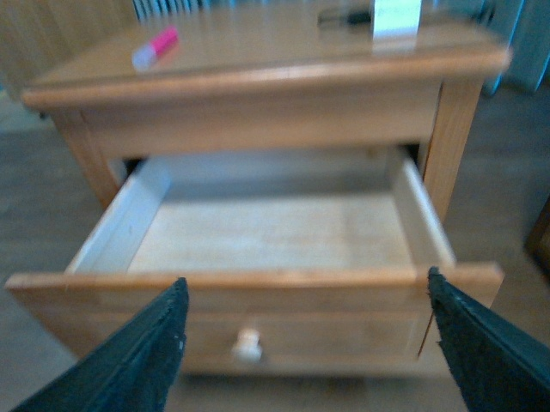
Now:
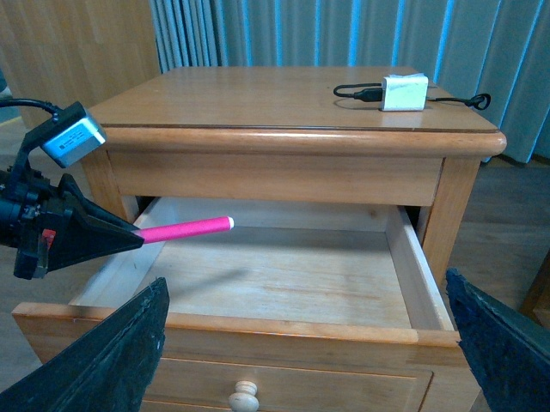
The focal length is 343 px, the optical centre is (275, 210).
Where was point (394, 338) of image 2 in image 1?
[392, 278]
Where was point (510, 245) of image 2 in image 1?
[518, 176]
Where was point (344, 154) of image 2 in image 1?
[332, 90]
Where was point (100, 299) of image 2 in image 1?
[97, 264]
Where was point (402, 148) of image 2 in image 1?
[395, 76]
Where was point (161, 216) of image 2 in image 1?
[151, 177]
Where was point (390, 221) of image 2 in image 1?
[389, 159]
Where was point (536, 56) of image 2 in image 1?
out of view
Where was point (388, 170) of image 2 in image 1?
[382, 103]
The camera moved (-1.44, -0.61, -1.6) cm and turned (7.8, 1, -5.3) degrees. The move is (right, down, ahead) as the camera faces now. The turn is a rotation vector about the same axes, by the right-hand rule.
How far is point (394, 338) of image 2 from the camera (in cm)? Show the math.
Same point in image 1: (392, 278)
Lens distortion: small
Corrected for the turn = (392, 278) rotated by (-7.8, -1, 5.3) degrees = (381, 338)
Parallax in x = 381 − 394 = -13 px
Pixels from centre = 381 − 275 = 106 px
Depth = (focal length × move right − pixels from centre × move ahead) / parallax = (343 × (-1.44) − 106 × (-1.6)) / (-13) = (-493.92 − (-169.6)) / (-13) = -324.32 / (-13) = 24.9 cm
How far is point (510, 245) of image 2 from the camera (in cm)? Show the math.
Same point in image 1: (518, 176)
Lens distortion: small
Corrected for the turn = (518, 176) rotated by (-7.8, -1, 5.3) degrees = (509, 245)
Parallax in x = 509 − 510 = -1 px, too small to triangulate
Depth by eye ≈ 105.2 cm
